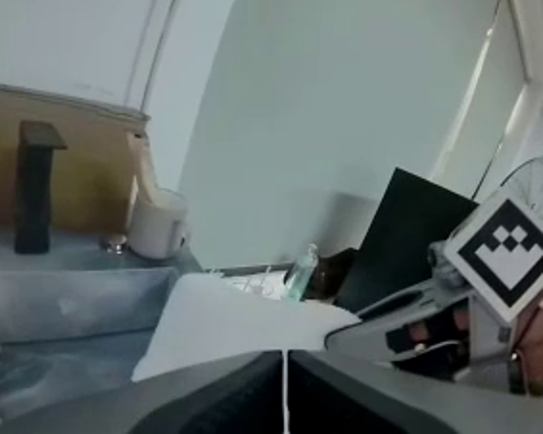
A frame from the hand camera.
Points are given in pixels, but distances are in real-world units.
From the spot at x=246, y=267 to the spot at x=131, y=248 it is 72.8 centimeters.
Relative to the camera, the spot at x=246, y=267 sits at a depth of 113.5 centimeters.
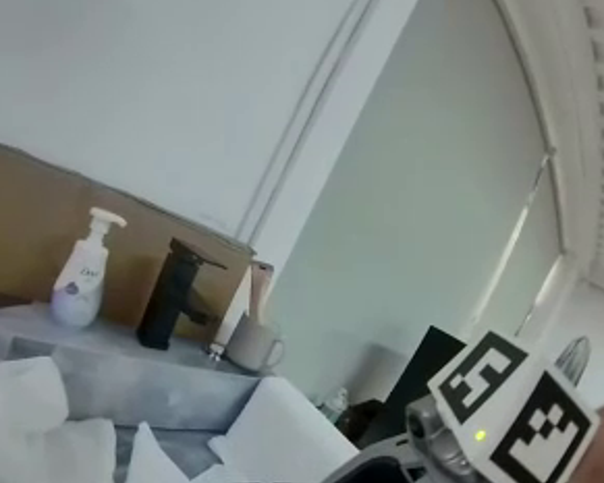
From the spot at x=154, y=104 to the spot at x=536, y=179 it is 248.3 centimeters.
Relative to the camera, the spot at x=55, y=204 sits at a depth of 39.8 centimeters.
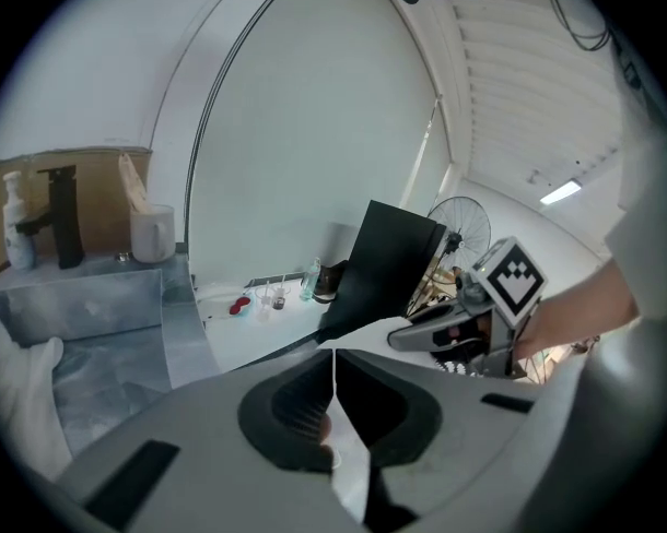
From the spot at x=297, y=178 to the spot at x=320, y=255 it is 52.7 centimeters.
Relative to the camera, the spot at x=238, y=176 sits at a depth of 53.7 centimeters.
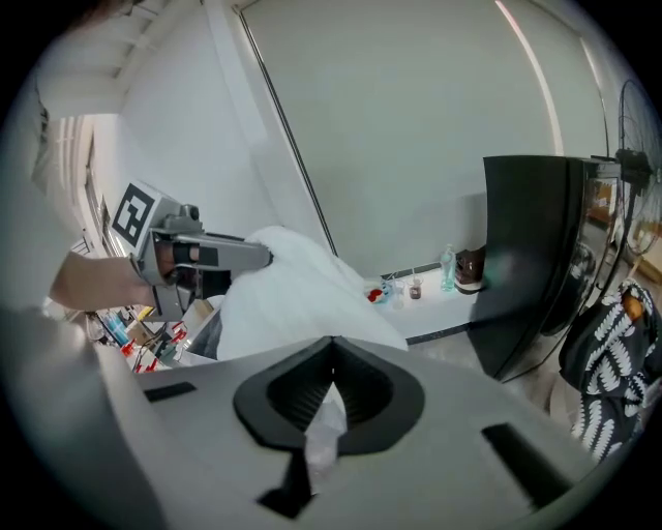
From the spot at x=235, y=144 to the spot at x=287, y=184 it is 33.0 centimeters.
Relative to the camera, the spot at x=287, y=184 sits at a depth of 56.5 centimeters.
